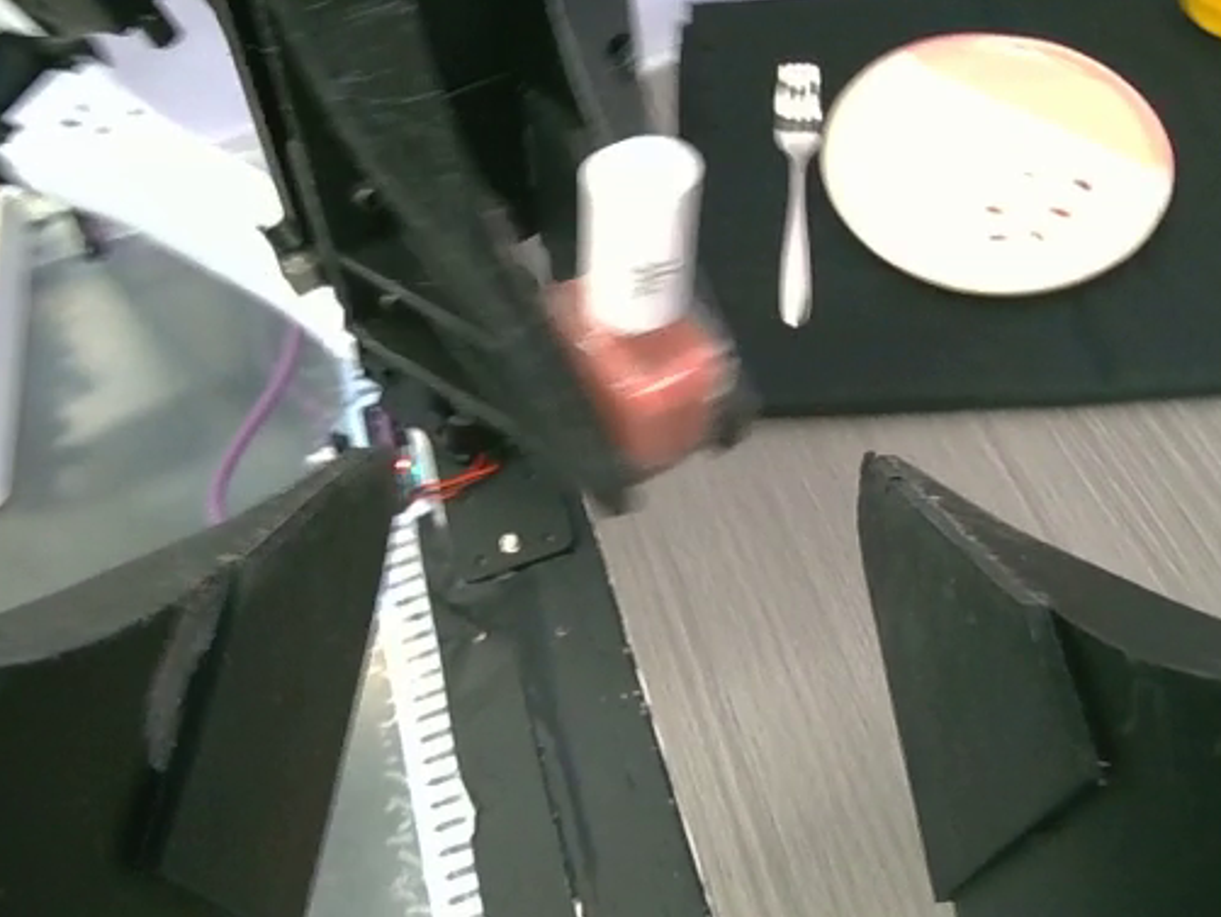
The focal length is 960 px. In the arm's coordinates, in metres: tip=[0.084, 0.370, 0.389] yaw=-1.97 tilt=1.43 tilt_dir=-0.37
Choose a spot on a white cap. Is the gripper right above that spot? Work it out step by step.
White cap: pixel (643, 181)
Spot straight below the gripper: (754, 791)
Offset right in the picture ≈ 0.007 m (measured parallel to the ground, though from here the point appears left of the landing spot)
Offset up in the picture ≈ 0.037 m
Picture right, in the arm's axes = (cos(yaw), sin(yaw)) = (cos(-1.97), sin(-1.97)) = (-0.389, -0.921)
Picture up, in the arm's axes = (-sin(yaw), cos(yaw)) = (0.921, -0.389)
Move = offset right × picture right + offset up × picture up = 0.007 × (-0.389, -0.921) + 0.037 × (0.921, -0.389) = (0.031, -0.021) m
New position = tip + move = (0.084, 0.370) + (0.031, -0.021) = (0.115, 0.349) m
Distance to move = √(0.031² + (-0.021)²) = 0.037 m
Lined up (within 0.02 m)? 0.037 ≥ 0.02, so no
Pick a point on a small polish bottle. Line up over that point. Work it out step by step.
Small polish bottle: pixel (653, 363)
Spot straight below the gripper: (754, 791)
Offset right in the picture ≈ 0.003 m
Offset up in the picture ≈ 0.025 m
Picture right, in the arm's axes = (cos(yaw), sin(yaw)) = (cos(-1.97), sin(-1.97)) = (-0.389, -0.921)
Picture up, in the arm's axes = (-sin(yaw), cos(yaw)) = (0.921, -0.389)
Move = offset right × picture right + offset up × picture up = 0.003 × (-0.389, -0.921) + 0.025 × (0.921, -0.389) = (0.022, -0.012) m
New position = tip + move = (0.084, 0.370) + (0.022, -0.012) = (0.106, 0.358) m
Distance to move = √(0.022² + (-0.012)²) = 0.025 m
Lined up to begin with (within 0.02 m)? 0.025 ≥ 0.02, so no
